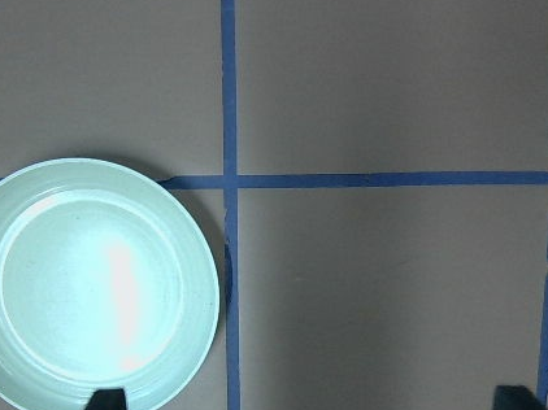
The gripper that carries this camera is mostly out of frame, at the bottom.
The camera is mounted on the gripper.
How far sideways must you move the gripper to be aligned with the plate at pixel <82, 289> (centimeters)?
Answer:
left by 15.4
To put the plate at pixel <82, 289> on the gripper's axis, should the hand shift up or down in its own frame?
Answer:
down
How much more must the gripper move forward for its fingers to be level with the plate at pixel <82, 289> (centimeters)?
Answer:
28.7
